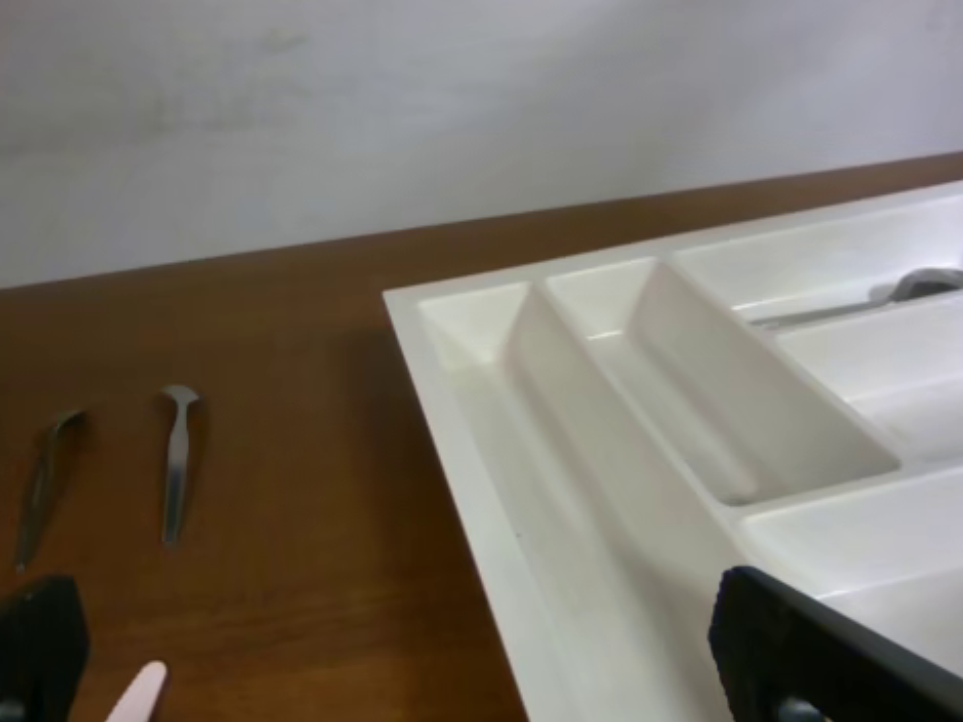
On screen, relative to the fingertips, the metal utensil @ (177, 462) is higher.
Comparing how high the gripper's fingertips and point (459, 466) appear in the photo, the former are lower.
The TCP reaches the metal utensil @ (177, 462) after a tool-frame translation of 12.8 cm to the left, 13.8 cm down and 24.2 cm forward.
